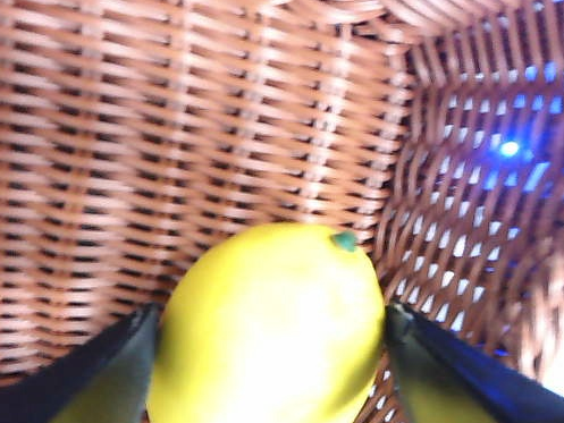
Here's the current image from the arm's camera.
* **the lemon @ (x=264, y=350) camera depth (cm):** 11.2
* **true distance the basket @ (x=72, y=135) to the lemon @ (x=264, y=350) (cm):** 7.8
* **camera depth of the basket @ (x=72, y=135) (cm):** 13.8
